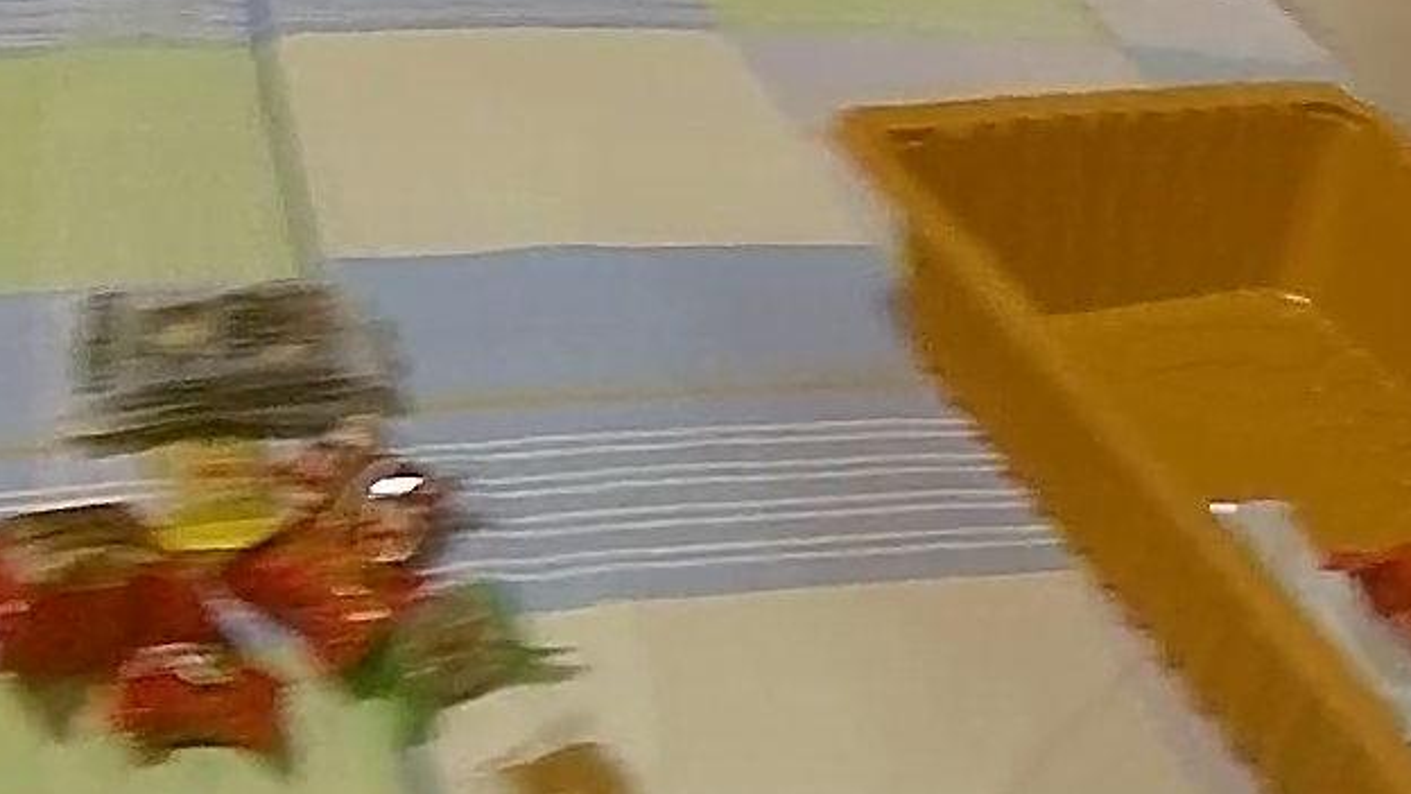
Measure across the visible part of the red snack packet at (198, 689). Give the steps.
Physical size ≈ 3.6 cm
Edge pixels: (111, 689), (281, 689)
Apparent size = 281 - 111 = 170 px
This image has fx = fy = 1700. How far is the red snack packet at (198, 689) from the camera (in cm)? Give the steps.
Depth = focal length · physical size / apparent size = 1700 · 3.6 / 170 = 36.0 cm
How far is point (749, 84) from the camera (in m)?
0.58
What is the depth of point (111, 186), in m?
0.50
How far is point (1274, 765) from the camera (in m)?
0.36
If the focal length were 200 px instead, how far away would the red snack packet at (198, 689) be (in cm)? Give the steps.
Depth = focal length · physical size / apparent size = 200 · 3.6 / 170 = 4.2 cm
